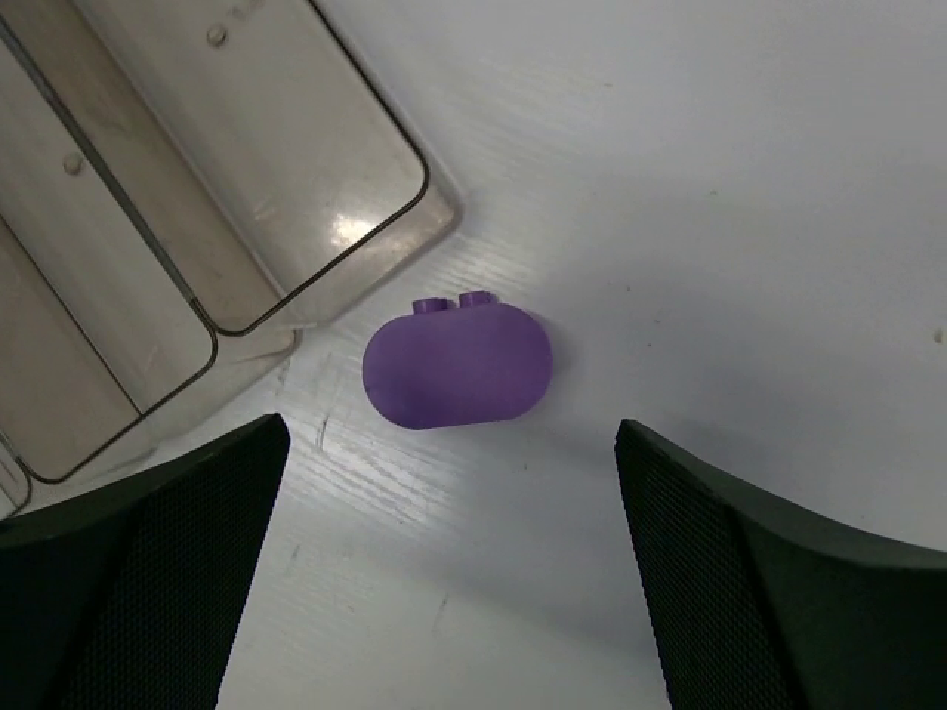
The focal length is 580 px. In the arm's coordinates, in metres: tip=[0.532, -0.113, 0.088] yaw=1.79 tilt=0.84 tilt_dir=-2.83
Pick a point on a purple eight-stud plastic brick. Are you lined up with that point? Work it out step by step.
Purple eight-stud plastic brick: at (441, 366)
Spot straight below the gripper: (466, 407)
Error right in the picture ≈ -0.008 m
Error up in the picture ≈ 0.014 m
Picture right, in the arm's axes = (cos(yaw), sin(yaw)) = (cos(1.79), sin(1.79)) = (-0.217, 0.976)
Picture up, in the arm's axes = (-sin(yaw), cos(yaw)) = (-0.976, -0.217)
Move = error right × picture right + error up × picture up = -0.008 × (-0.217, 0.976) + 0.014 × (-0.976, -0.217) = (-0.012, -0.011) m
Goal = tip + move = (0.532, -0.113) + (-0.012, -0.011) = (0.520, -0.124) m
Distance to move = √((-0.012)² + (-0.011)²) = 0.016 m
Lined up (within 0.02 m)? 0.016 < 0.02, so yes
